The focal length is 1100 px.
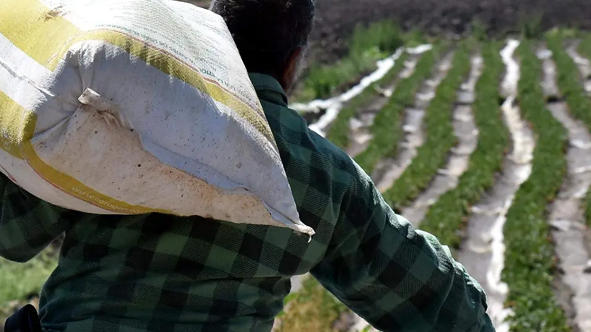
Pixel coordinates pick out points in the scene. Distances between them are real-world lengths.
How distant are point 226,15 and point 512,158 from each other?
13.0 metres

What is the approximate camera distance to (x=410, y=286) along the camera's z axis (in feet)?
7.33

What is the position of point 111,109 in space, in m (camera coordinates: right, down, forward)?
(-0.30, -0.09, 1.84)

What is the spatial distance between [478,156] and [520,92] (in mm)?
5631

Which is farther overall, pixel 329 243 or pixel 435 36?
pixel 435 36

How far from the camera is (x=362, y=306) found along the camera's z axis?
7.58ft

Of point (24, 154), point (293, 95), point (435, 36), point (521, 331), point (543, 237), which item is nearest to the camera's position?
point (24, 154)

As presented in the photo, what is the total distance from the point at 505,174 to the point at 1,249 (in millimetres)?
12121

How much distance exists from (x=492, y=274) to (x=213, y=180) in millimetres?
8040

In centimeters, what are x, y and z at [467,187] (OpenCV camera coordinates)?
(195, 24, 1242)

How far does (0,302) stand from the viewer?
8.63m

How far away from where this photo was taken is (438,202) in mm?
11638

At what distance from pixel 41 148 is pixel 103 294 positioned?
320 millimetres

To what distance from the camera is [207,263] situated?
2.01 m

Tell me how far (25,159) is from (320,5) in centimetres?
4222

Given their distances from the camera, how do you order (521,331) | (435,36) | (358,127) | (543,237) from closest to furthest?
(521,331)
(543,237)
(358,127)
(435,36)

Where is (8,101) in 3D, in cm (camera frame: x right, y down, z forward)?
(-49, -11, 194)

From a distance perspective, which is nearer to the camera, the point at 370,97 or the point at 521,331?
the point at 521,331

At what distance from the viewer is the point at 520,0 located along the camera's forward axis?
42.5 meters

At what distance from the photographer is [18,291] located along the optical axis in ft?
28.8

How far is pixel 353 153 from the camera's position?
15.5 metres

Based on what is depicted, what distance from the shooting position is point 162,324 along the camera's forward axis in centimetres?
201

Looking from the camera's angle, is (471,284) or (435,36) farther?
(435,36)
